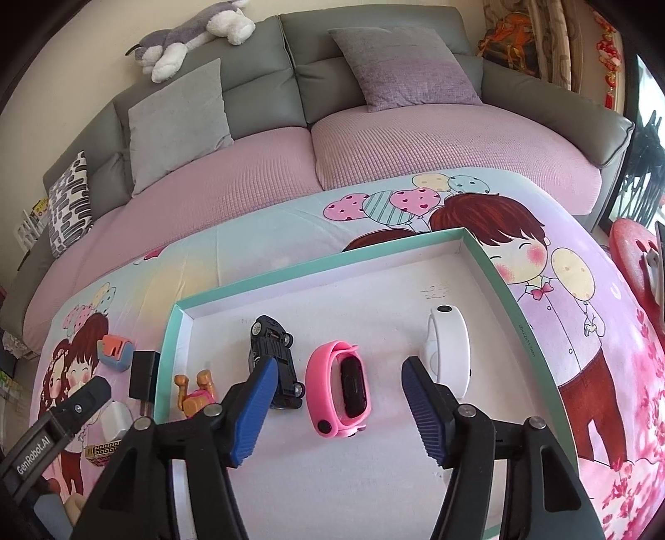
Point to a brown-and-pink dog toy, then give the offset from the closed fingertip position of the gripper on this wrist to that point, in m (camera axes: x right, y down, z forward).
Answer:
(197, 395), offset (-0.102, 0.037, 0.025)

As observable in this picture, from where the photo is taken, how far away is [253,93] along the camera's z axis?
0.64 metres

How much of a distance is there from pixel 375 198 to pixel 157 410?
0.33 meters

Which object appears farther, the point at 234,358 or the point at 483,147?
the point at 483,147

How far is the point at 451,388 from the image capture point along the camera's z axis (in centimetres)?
13.1

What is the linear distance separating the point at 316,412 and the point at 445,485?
3.97 inches

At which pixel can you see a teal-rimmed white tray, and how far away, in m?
[332, 260], 0.219 m

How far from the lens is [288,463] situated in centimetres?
14.8

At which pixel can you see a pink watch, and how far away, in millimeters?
(338, 386), 161 millimeters

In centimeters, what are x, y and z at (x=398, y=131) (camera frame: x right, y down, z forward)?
(12.8, -33.6, 44.4)

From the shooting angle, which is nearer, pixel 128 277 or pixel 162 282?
pixel 162 282

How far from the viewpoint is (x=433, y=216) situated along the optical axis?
264 mm

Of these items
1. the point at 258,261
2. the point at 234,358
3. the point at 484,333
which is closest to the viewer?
the point at 484,333

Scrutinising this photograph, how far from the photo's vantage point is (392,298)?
21.3 centimetres

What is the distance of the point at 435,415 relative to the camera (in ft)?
0.24

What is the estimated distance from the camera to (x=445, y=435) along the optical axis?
65mm

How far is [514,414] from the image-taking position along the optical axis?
13.4 cm

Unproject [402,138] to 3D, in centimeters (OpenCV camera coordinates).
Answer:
(12.7, -30.0, 42.0)

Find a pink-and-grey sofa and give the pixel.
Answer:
[415, 145]

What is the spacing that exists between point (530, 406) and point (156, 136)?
1.03 m

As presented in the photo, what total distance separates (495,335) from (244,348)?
0.21m

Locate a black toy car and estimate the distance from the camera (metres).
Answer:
(276,344), 0.183 metres

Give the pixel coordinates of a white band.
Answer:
(449, 345)
